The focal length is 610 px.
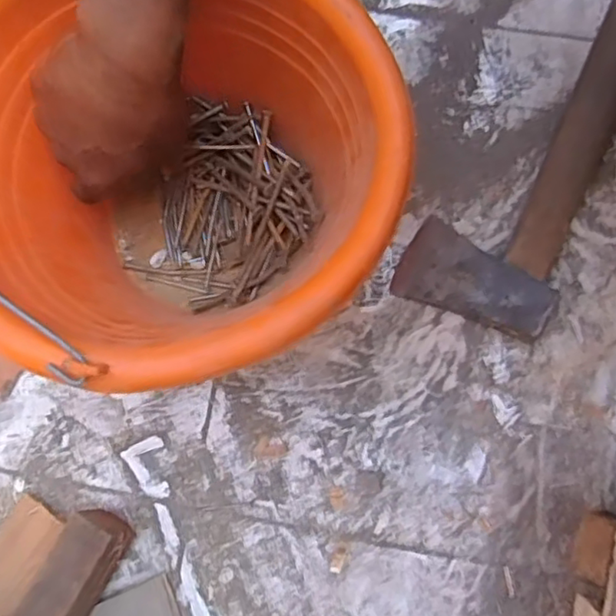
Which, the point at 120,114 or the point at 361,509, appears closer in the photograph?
the point at 120,114

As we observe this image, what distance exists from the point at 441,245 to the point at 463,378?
0.097 m

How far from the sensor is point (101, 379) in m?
0.289

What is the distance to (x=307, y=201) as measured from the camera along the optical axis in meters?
0.440

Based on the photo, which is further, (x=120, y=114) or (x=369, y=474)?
(x=369, y=474)

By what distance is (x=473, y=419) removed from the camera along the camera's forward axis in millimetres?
442

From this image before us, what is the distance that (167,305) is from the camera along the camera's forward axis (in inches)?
17.56

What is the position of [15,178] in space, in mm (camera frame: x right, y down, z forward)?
(-176, -79, 364)

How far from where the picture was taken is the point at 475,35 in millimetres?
479

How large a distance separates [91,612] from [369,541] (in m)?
0.187

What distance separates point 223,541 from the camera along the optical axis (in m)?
0.435

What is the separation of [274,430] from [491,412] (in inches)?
6.08

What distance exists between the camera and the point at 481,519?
43.4 cm

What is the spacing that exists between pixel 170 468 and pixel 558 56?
43.2 cm

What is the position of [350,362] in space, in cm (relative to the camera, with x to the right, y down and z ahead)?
(3.1, 3.8, 44.9)

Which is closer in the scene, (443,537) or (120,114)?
(120,114)

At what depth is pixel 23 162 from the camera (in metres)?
0.373

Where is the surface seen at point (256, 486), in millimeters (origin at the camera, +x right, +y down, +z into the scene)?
(-36, 122, 439)

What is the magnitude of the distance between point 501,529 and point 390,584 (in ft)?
0.274

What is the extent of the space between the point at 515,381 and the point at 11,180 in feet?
1.180

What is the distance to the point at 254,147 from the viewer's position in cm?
43.3
